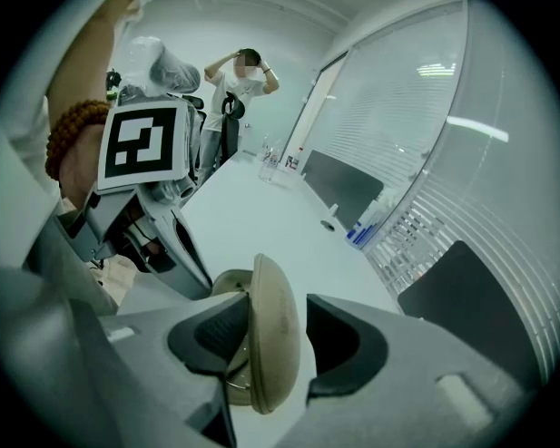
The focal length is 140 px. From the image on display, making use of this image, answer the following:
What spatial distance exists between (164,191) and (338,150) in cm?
96.8

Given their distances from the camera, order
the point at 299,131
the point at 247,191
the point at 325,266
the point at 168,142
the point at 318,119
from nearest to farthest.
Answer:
1. the point at 168,142
2. the point at 325,266
3. the point at 247,191
4. the point at 318,119
5. the point at 299,131

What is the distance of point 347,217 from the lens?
0.60 meters

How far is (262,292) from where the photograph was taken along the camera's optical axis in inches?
4.39

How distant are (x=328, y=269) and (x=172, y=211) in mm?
338

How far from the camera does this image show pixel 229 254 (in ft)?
0.80

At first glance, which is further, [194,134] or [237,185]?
[194,134]

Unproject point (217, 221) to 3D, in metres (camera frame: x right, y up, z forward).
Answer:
(-0.146, 0.005, 0.301)

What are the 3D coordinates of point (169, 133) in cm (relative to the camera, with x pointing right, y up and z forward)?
(-7.6, 6.3, 6.8)

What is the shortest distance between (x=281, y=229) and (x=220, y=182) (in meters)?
0.30

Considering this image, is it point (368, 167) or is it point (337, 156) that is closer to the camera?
point (368, 167)

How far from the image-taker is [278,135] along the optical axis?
2.13m

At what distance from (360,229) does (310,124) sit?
1443 mm

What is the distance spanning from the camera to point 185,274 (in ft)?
0.37

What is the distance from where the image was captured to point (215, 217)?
311 mm

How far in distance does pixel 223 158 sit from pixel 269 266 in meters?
0.92

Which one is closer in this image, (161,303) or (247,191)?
(161,303)

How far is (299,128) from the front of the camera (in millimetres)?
1790

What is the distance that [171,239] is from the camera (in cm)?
9.8

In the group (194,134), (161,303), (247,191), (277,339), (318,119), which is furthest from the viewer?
(318,119)

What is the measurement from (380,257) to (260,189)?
54.0cm

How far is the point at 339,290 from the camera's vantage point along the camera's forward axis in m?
0.28

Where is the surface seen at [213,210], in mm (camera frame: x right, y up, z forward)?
(-170, 34, 328)
